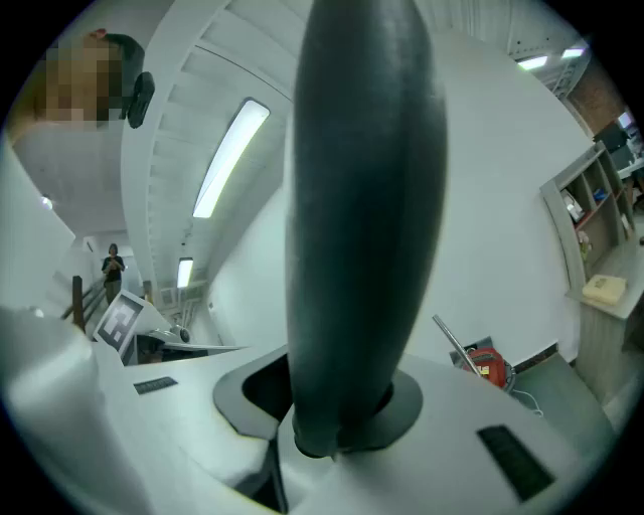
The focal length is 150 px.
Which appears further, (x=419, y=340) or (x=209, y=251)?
(x=209, y=251)

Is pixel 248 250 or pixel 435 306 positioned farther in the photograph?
pixel 248 250

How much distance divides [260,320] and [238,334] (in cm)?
77.9

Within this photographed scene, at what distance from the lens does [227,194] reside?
153.0 centimetres

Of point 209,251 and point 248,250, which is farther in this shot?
point 209,251

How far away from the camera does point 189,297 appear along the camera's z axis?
9.062ft

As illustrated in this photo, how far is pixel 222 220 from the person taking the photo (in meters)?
1.84

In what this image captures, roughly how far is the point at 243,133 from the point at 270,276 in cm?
126.0

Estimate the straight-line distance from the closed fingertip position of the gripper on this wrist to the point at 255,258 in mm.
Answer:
1707

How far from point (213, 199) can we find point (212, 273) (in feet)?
5.96

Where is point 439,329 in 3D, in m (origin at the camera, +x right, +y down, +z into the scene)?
(0.703, 0.426, 0.734)

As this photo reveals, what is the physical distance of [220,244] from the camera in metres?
2.11

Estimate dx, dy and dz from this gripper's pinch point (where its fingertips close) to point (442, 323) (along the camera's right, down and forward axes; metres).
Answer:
(0.710, 0.326, 0.610)

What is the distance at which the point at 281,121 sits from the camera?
108.8 cm

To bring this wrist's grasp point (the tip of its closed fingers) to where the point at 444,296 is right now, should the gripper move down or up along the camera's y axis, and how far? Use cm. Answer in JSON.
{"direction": "down", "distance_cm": 16.1}

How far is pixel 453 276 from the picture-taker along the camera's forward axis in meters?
0.69

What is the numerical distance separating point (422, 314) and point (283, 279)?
1.17 metres

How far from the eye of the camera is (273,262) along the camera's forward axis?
147.7 centimetres

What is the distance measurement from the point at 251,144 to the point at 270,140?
0.19 meters

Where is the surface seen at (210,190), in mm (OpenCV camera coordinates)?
(-909, -557, 1012)

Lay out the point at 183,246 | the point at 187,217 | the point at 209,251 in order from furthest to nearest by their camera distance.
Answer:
the point at 209,251 > the point at 183,246 > the point at 187,217

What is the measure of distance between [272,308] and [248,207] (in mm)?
1201

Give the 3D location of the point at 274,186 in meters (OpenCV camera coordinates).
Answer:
(-0.488, -0.732, 1.413)

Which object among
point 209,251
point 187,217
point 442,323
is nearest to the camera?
point 442,323

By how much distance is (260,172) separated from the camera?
150.7 centimetres

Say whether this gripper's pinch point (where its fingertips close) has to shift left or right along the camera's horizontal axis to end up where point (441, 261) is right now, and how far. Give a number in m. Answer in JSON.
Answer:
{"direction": "right", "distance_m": 0.671}

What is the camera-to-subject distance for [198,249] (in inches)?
79.43
